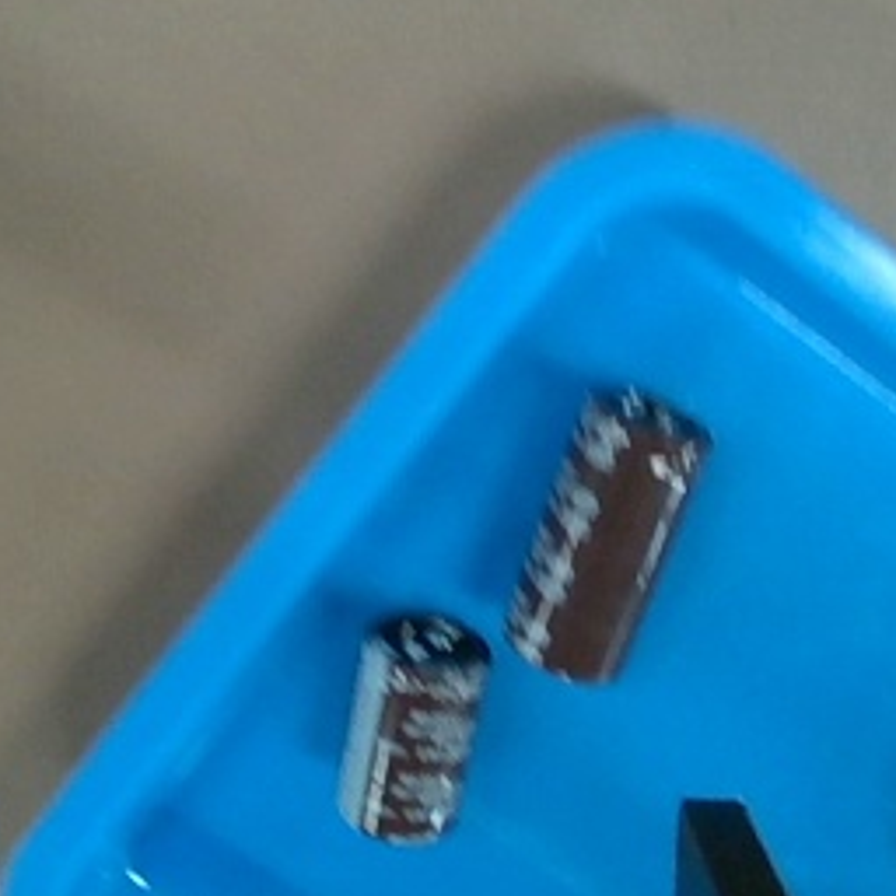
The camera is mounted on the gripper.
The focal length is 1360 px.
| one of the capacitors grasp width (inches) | 1 |
